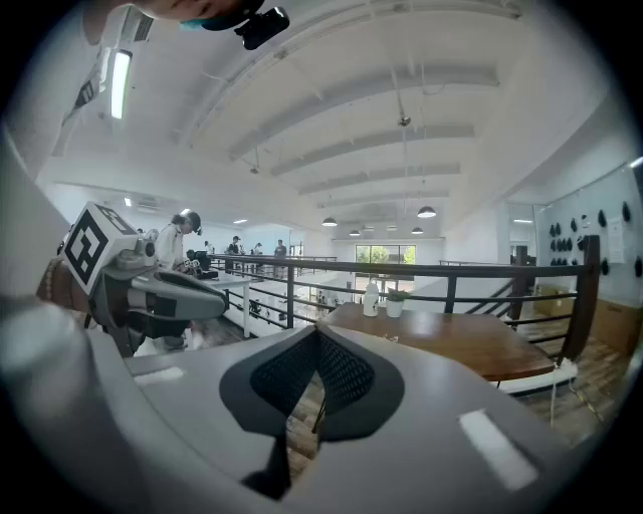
Of the two, point <328, 114> and point <373, 157>, the one nearest the camera is point <328, 114>.
Of point <345, 311> and point <412, 193>, the lower depth value goes to point <345, 311>.
The estimated depth of point <387, 181> from the camera is 4.25 metres.
From the camera's viewpoint, the closer of point <419, 332> and point <201, 173> is point <419, 332>.
The straight-line distance between point <419, 332> and point <328, 114> is 3.42 metres.
